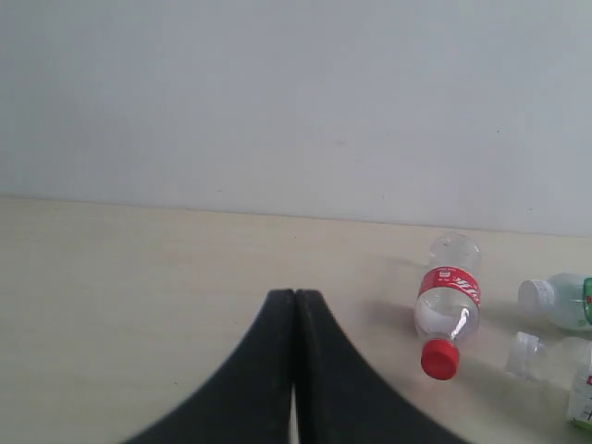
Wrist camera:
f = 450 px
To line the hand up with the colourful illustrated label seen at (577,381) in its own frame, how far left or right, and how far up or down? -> right: 10.5 inches, down: 9.4 inches
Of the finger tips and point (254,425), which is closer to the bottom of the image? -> point (254,425)
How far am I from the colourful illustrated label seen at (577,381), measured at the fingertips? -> 17.1 inches
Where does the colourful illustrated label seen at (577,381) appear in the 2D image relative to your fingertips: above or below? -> below
